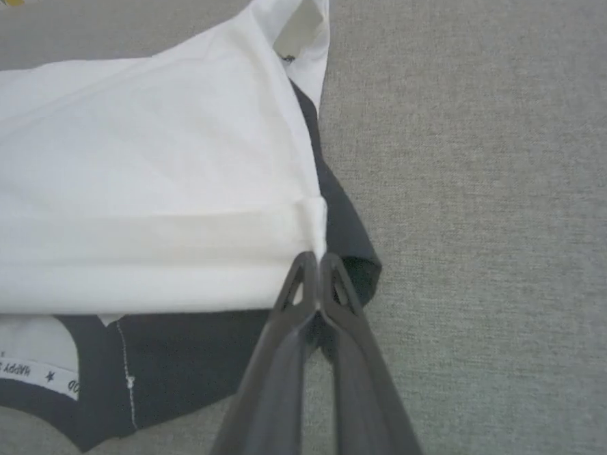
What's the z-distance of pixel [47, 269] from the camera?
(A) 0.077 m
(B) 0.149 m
B
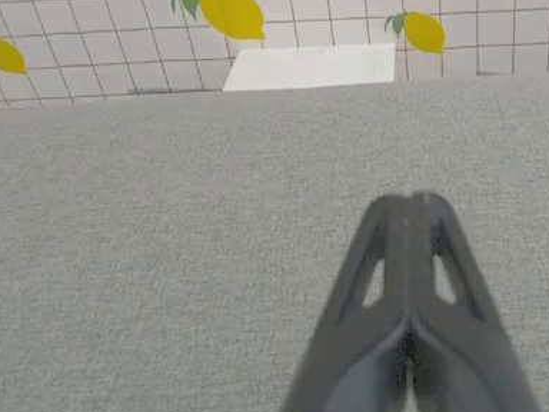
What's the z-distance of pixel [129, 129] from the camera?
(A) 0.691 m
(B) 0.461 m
B
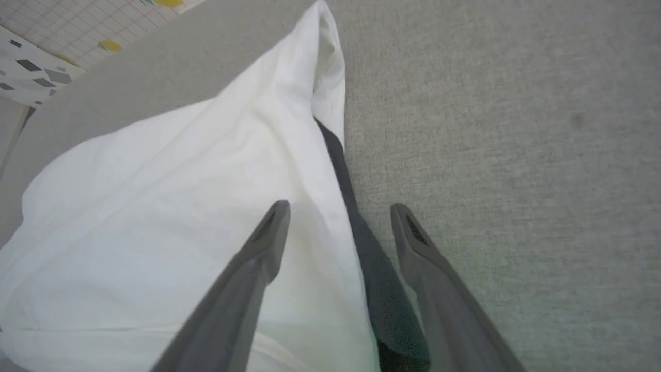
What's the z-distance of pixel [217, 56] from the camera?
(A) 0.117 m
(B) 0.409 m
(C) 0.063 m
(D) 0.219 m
D
